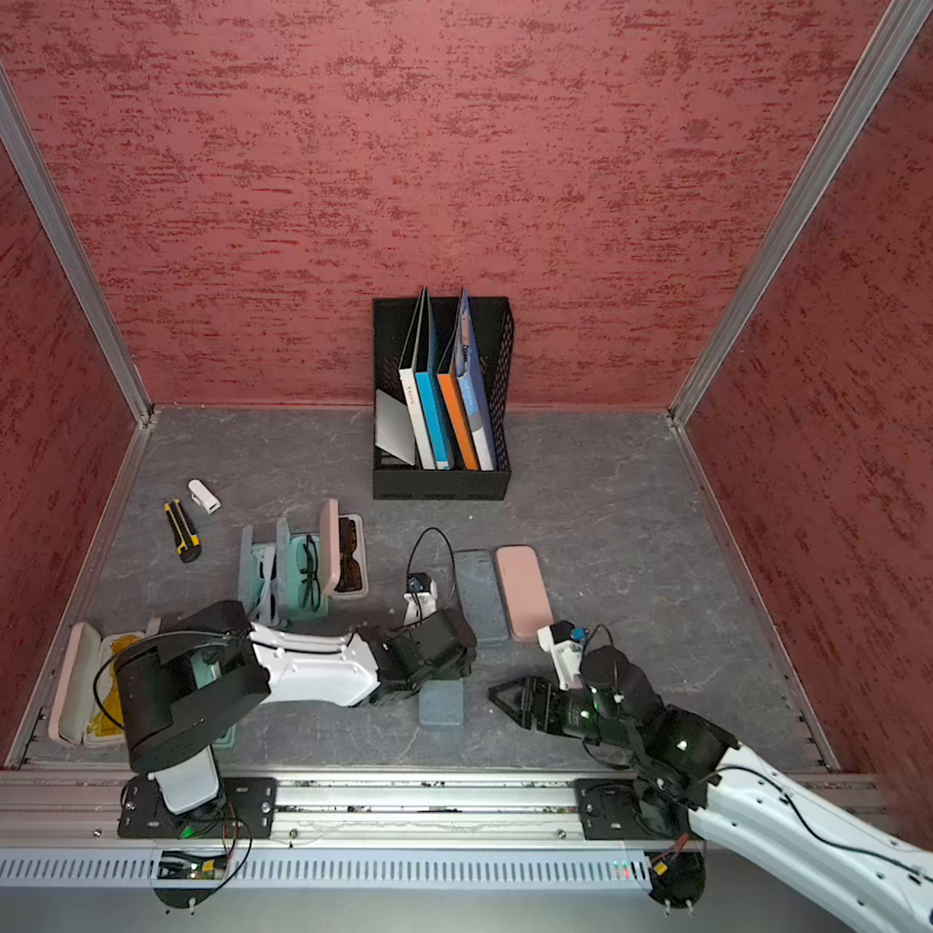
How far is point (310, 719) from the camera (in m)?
0.828
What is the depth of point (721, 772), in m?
0.580
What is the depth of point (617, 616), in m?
0.935
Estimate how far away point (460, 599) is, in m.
0.925
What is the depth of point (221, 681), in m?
0.458
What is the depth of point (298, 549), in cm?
100.5
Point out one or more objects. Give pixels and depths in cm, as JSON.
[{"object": "black mesh file holder", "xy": [390, 481], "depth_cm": 104.1}, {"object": "pink case dark sunglasses", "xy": [343, 552], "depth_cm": 99.2}, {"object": "small white cylinder", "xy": [200, 494], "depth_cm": 105.2}, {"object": "white grey book", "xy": [425, 452], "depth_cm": 100.0}, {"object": "teal book", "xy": [442, 433], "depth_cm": 96.3}, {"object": "blue folder", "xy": [481, 428], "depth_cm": 94.6}]
